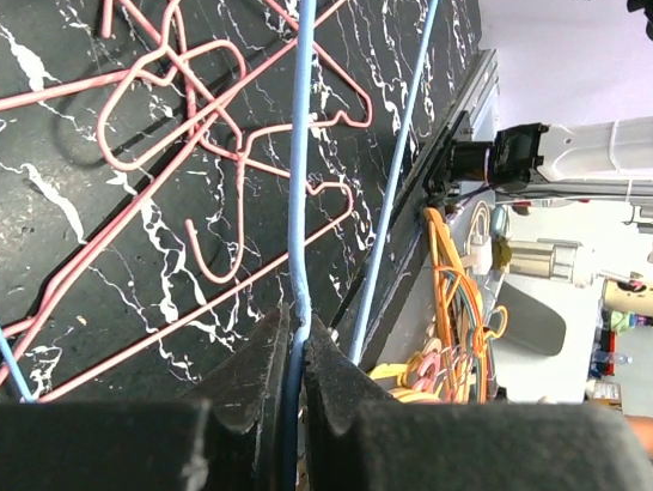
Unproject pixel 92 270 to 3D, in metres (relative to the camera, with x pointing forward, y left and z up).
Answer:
(0.264, 0.136, -0.014)

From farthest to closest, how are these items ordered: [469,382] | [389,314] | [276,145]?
1. [469,382]
2. [389,314]
3. [276,145]

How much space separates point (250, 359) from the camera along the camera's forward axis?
0.327 ft

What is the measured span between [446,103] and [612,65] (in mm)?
336

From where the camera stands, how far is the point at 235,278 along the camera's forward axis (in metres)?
0.37

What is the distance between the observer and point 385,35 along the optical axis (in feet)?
1.78

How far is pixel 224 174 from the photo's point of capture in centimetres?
34.7

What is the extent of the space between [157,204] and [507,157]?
1.758ft

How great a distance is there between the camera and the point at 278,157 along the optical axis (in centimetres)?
39.9

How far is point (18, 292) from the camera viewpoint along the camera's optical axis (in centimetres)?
22.9

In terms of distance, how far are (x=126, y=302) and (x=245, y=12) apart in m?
0.23

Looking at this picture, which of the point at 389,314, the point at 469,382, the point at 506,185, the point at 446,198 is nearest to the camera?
the point at 389,314

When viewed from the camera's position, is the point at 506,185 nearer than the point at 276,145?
No

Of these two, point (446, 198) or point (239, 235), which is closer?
point (239, 235)

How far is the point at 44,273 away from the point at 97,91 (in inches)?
4.12

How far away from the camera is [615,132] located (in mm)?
585

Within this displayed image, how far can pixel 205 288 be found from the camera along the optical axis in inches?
13.44

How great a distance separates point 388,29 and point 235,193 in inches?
12.17

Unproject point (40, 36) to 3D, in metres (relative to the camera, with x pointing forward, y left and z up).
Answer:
(0.229, 0.143, 0.105)

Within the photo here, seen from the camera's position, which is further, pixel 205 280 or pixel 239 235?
pixel 239 235

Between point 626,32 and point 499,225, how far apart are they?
40.2 cm

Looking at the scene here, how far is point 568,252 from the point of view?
983 mm

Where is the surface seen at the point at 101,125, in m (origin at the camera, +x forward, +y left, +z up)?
(0.244, 0.120, 0.064)
